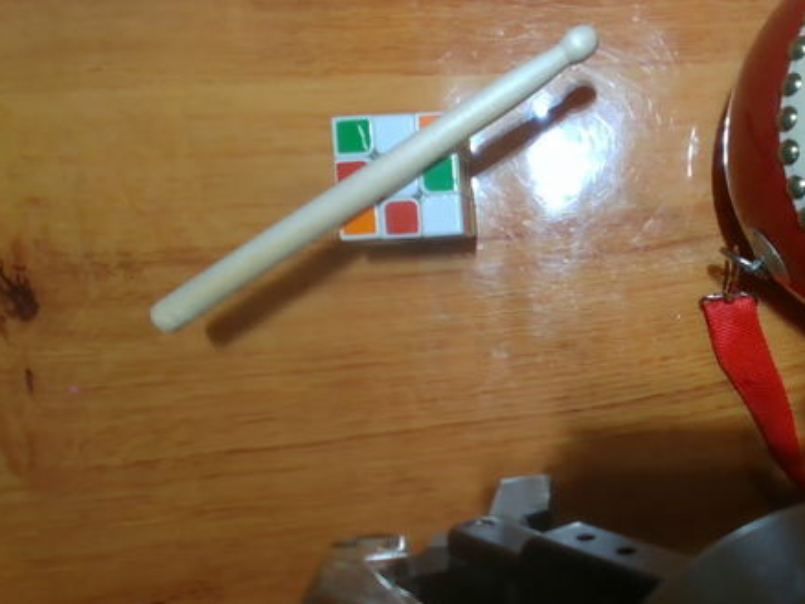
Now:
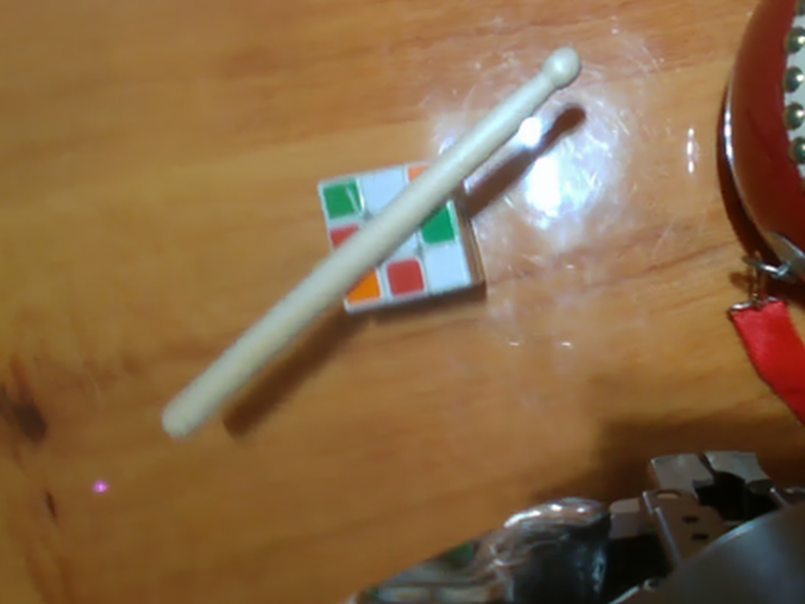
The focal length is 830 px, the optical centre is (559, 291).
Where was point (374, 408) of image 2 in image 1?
[352, 340]
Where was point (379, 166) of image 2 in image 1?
[392, 111]
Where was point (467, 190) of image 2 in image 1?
[473, 147]
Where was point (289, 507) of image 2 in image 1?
[257, 421]
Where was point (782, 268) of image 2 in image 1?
[755, 263]
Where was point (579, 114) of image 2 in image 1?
[590, 93]
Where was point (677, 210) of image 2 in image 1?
[668, 197]
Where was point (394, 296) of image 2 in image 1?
[388, 234]
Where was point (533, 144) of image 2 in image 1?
[543, 115]
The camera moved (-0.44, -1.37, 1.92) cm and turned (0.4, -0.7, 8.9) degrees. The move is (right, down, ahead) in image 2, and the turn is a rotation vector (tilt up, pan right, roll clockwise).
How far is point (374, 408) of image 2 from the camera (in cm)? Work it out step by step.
Same point in image 1: (352, 340)
Lens distortion: small
With the camera's turn undone = (352, 340) rotated by (-0.4, 0.7, -8.9) degrees = (373, 376)
Shift in y = 376 - 408 = -32 px
Pixels from centre = 376 - 291 = 85 px
Depth = (focal length × move down - pixels from centre × move ahead) / shift = (830 × (-1.37) - 85 × 1.92) / (-32) = (-1137.1 - 163.2) / (-32) = -1300.3 / (-32) = 40.6 cm
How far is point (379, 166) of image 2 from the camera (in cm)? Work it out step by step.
Same point in image 1: (392, 111)
Lens distortion: small
With the camera's turn undone = (392, 111) rotated by (-0.4, 0.7, -8.9) degrees = (377, 145)
Shift in y = 145 - 166 = -21 px
Pixels from centre = 145 - 291 = -146 px
Depth = (focal length × move down - pixels from centre × move ahead) / shift = (830 × (-1.37) - (-146) × 1.92) / (-21) = (-1137.1 - (-280.32)) / (-21) = -856.78 / (-21) = 40.8 cm
